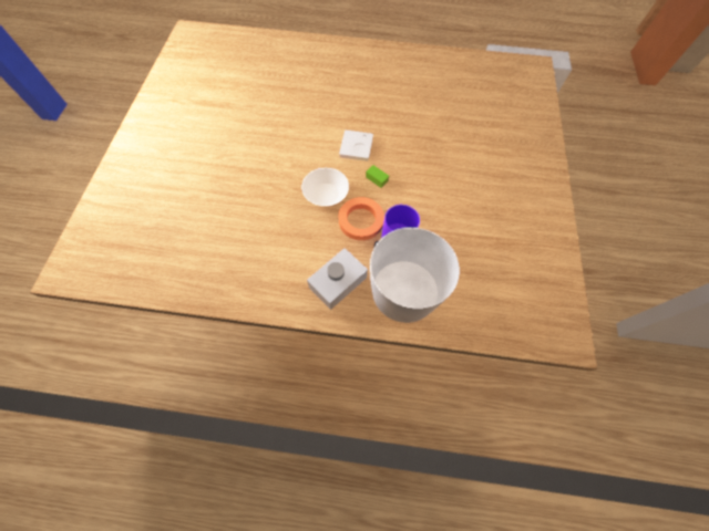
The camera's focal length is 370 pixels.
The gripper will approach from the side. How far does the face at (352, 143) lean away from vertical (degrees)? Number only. 85
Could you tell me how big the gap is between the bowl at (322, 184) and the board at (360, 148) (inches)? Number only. 3.0
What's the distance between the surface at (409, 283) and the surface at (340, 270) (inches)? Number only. 6.8
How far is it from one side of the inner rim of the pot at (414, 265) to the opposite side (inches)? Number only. 7.0
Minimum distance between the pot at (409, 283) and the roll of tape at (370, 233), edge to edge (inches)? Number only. 3.3
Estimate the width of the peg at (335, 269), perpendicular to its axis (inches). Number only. 1.5
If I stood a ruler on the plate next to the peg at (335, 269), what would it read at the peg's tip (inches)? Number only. 0.8
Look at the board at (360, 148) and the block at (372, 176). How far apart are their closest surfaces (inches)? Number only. 1.4
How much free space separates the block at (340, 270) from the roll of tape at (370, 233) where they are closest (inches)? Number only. 2.2
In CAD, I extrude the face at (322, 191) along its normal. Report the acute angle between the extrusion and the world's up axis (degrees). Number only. 0
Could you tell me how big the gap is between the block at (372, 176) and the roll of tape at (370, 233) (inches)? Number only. 2.4
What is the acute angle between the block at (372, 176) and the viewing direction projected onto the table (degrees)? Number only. 50
